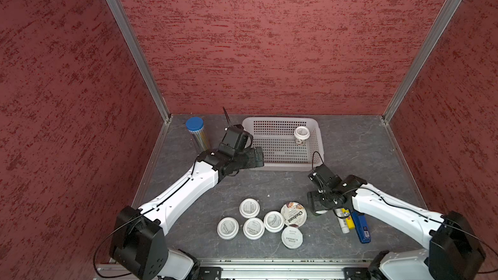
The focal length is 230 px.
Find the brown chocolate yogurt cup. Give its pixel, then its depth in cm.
(294, 213), 84.4 cm
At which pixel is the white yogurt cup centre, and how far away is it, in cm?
(274, 221), 82.0 cm
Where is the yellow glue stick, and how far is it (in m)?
(350, 224), 0.856 m
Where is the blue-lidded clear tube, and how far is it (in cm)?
(195, 124), 91.6 cm
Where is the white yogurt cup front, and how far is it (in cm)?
(291, 237), 78.2 cm
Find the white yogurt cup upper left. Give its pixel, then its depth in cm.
(249, 208), 84.6 cm
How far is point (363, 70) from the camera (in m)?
1.057
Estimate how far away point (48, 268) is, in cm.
59.9
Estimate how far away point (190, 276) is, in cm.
65.5
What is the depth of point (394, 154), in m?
1.094
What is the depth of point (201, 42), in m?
0.949
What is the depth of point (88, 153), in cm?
72.6
